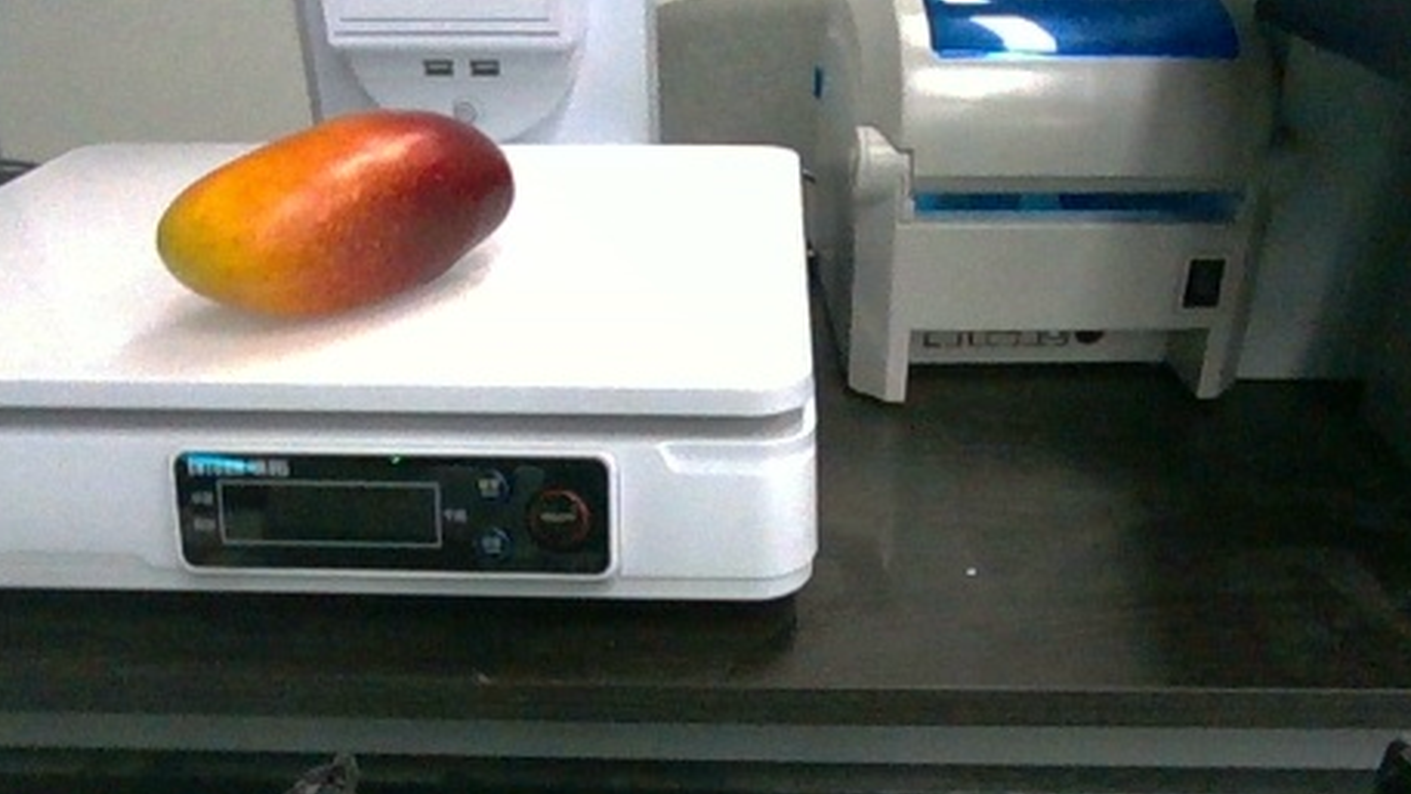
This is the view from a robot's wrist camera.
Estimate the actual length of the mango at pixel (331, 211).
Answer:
It's 11.2cm long.
